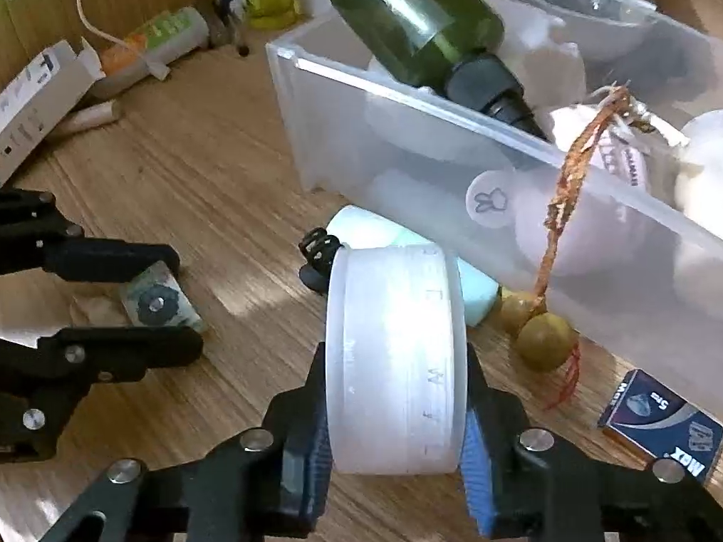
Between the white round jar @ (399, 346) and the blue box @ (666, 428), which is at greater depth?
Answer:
The blue box
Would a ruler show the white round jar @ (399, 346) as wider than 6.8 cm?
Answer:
No
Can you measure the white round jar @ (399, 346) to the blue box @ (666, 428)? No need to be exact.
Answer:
11 cm
